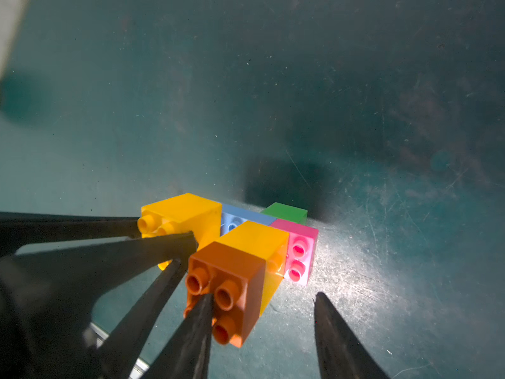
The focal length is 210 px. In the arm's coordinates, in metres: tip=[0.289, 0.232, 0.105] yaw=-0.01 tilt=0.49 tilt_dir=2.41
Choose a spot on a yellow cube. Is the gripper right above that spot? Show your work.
Yellow cube: at (185, 213)
Spot straight below the gripper: (258, 308)
Gap right in the picture: about -0.051 m
Gap up in the picture: about 0.031 m
Picture right, in the arm's axes = (cos(yaw), sin(yaw)) = (cos(-0.01), sin(-0.01)) = (1.000, -0.010)
Picture up, in the arm's axes = (-sin(yaw), cos(yaw)) = (0.010, 1.000)
Move = gap right * picture right + gap up * picture up = -0.051 * (1.000, -0.010) + 0.031 * (0.010, 1.000) = (-0.051, 0.032) m
New position = tip + move = (0.289, 0.232) + (-0.051, 0.032) = (0.238, 0.264) m
Distance to move = sqrt((-0.051)^2 + 0.032^2) = 0.060 m
Lined up (within 0.02 m)? 0.060 >= 0.02, so no
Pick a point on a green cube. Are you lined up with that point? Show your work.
Green cube: at (286, 212)
Spot straight below the gripper: (258, 308)
Gap right in the picture: about -0.005 m (measured parallel to the ground, though from here the point appears right of the landing spot)
Gap up in the picture: about 0.024 m
Picture right, in the arm's axes = (cos(yaw), sin(yaw)) = (cos(-0.01), sin(-0.01)) = (1.000, -0.010)
Picture up, in the arm's axes = (-sin(yaw), cos(yaw)) = (0.010, 1.000)
Move = gap right * picture right + gap up * picture up = -0.005 * (1.000, -0.010) + 0.024 * (0.010, 1.000) = (-0.005, 0.024) m
New position = tip + move = (0.289, 0.232) + (-0.005, 0.024) = (0.284, 0.256) m
Distance to move = sqrt((-0.005)^2 + 0.024^2) = 0.025 m
Lined up (within 0.02 m)? 0.025 >= 0.02, so no
